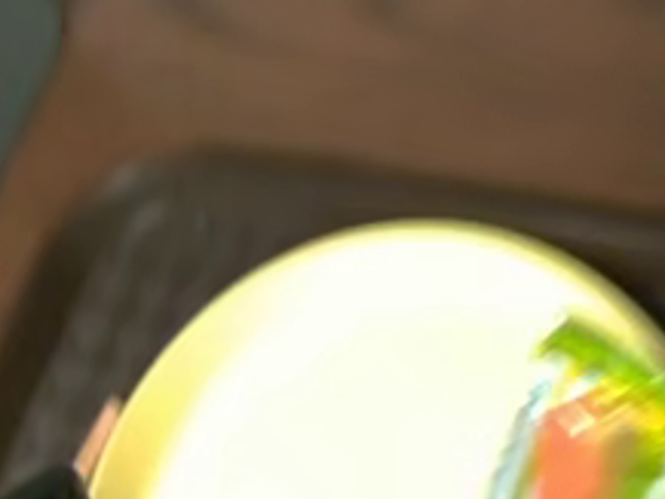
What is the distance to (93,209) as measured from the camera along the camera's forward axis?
0.369 m

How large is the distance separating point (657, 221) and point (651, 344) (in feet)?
0.151

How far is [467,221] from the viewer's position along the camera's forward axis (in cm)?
31.5

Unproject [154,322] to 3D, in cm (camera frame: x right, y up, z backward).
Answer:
(-5.9, -2.4, -34.8)

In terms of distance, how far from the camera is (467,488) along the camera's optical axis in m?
0.277

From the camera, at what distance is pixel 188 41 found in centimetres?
39.9

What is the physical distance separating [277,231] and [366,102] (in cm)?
5.6

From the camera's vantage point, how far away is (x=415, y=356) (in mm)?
302

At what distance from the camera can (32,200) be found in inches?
15.65

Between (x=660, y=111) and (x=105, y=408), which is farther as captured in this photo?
(x=105, y=408)

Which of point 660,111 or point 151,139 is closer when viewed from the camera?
point 660,111

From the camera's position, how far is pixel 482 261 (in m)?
0.294

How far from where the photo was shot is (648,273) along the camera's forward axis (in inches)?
11.31

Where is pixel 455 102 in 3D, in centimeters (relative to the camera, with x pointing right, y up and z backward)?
(4.3, 5.1, -34.0)

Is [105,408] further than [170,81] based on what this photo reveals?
No

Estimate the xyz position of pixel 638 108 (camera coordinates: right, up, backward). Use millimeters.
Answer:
(99, 46, -312)

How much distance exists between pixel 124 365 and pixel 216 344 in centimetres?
4.5

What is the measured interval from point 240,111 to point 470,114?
0.295ft

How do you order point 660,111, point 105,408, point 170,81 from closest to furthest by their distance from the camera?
point 660,111 < point 105,408 < point 170,81

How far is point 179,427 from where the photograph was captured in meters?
0.313

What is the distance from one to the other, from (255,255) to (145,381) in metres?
0.057

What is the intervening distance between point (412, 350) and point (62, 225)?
0.469 ft

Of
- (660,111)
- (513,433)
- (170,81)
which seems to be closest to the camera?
(513,433)
